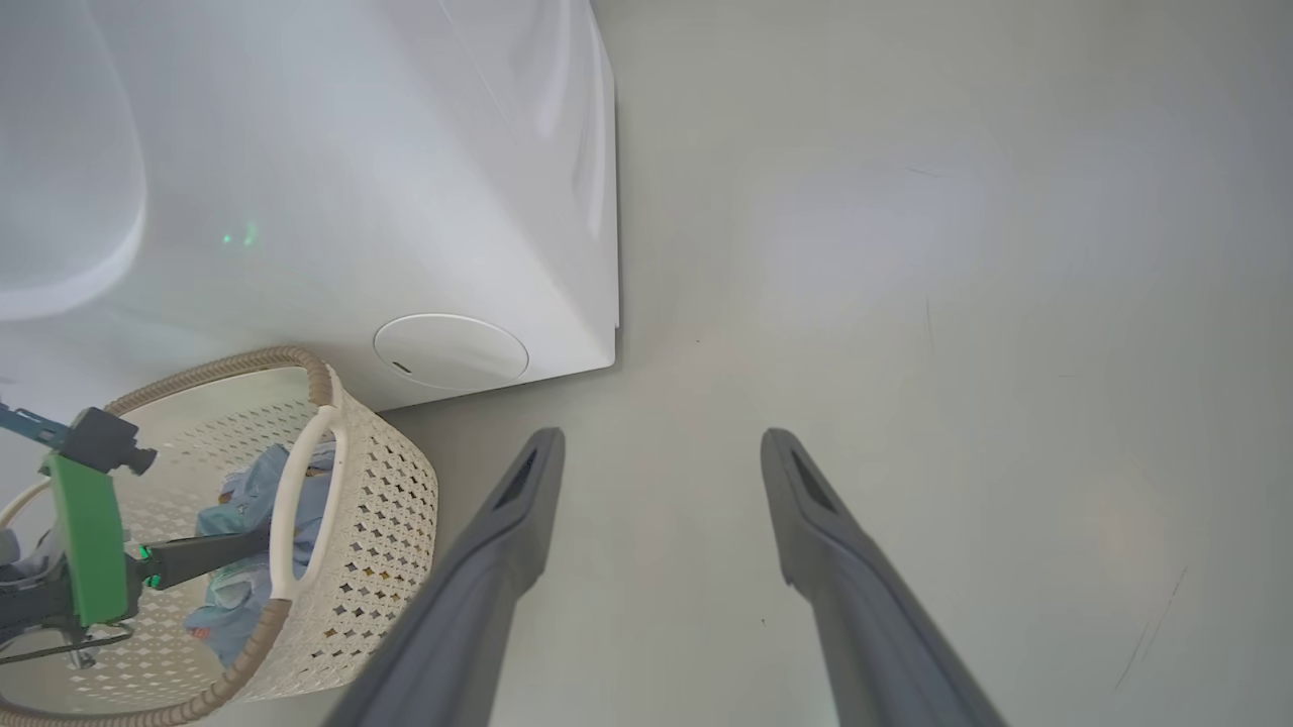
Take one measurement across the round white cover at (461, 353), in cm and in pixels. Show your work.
Physical size: about 10.5 cm
Opposite edges: (373, 337), (526, 366)
Apparent size = sqrt((526 - 373)^2 + (366 - 337)^2) = 156 px
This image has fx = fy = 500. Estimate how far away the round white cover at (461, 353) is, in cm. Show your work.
Depth = focal length * physical size / apparent size = 500 * 10.5 / 156 = 33.7 cm
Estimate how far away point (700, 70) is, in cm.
57.9
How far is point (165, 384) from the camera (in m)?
0.368
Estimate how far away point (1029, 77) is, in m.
0.432
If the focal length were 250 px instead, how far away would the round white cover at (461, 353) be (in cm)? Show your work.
Depth = focal length * physical size / apparent size = 250 * 10.5 / 156 = 16.8 cm
